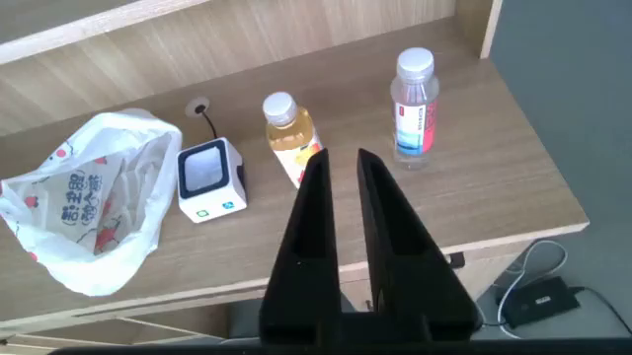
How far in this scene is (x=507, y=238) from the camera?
1.421ft

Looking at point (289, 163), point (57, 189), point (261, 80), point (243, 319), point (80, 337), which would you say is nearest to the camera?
point (289, 163)

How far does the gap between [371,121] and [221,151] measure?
279 millimetres

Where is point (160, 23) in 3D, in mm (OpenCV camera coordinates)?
(-300, -296, 622)

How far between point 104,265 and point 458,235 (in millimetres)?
517

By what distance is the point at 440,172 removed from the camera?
512mm

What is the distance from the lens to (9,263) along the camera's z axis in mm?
594

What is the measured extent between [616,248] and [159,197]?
54.17 inches

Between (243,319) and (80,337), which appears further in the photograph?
(243,319)

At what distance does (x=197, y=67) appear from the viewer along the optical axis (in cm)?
70.6

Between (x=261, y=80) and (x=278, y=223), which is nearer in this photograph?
(x=278, y=223)

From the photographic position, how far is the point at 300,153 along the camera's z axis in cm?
43.1

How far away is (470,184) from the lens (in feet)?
1.60

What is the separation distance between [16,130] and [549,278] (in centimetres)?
167.1

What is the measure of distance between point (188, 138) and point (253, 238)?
0.944 feet

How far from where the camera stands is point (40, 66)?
2.234 ft

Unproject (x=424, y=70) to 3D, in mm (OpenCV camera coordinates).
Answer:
(122, -116, 355)

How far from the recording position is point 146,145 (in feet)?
2.09

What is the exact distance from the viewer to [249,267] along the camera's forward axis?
490 mm

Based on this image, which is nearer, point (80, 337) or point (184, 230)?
point (184, 230)

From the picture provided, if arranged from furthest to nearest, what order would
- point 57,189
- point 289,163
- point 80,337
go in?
point 80,337 > point 57,189 > point 289,163

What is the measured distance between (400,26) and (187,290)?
2.101 feet

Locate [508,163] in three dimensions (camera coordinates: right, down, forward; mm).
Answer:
(302, -17, 495)
